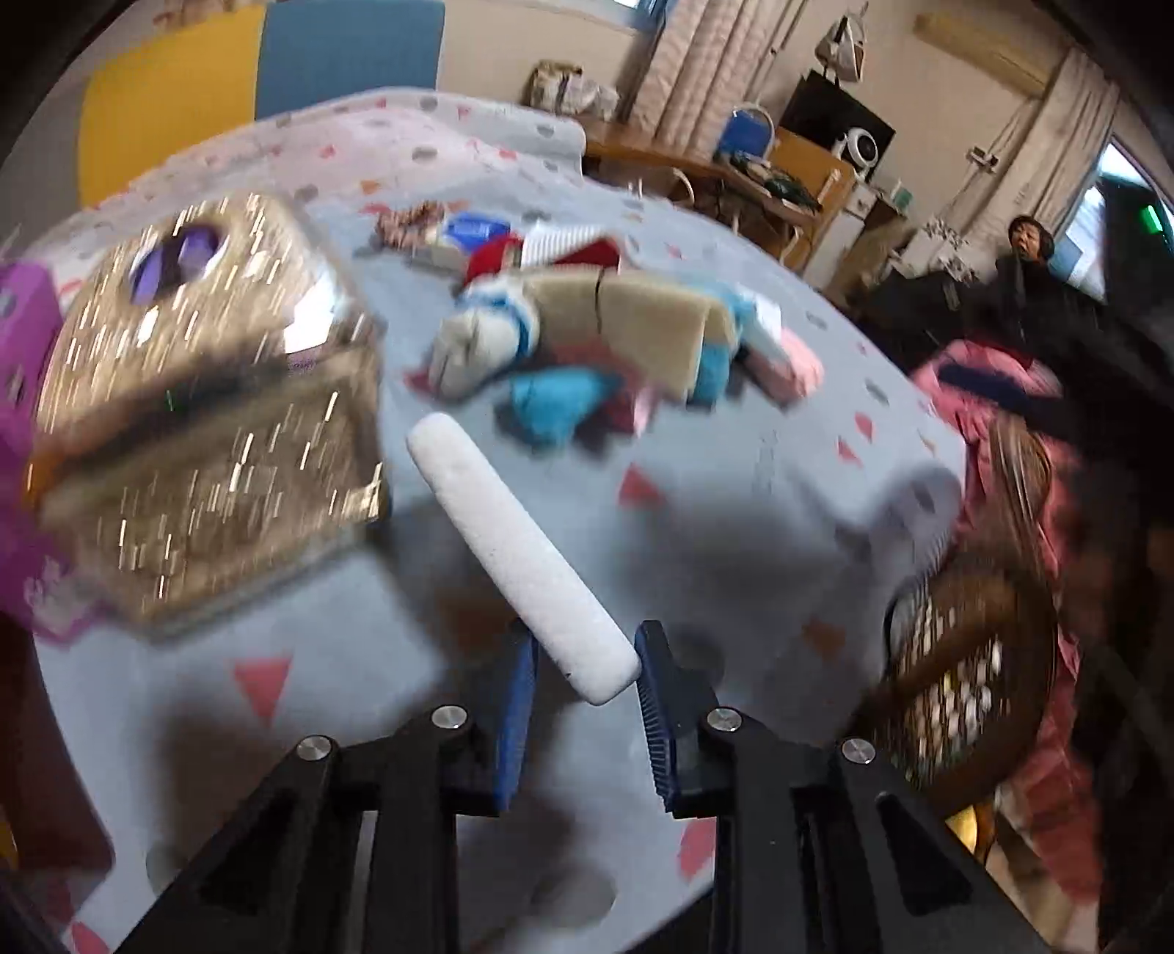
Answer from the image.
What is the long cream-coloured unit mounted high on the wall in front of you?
An air conditioner
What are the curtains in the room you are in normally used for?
They are used to cover windows and block light or give privacy.
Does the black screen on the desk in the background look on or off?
Off
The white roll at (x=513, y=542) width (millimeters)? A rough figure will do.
19
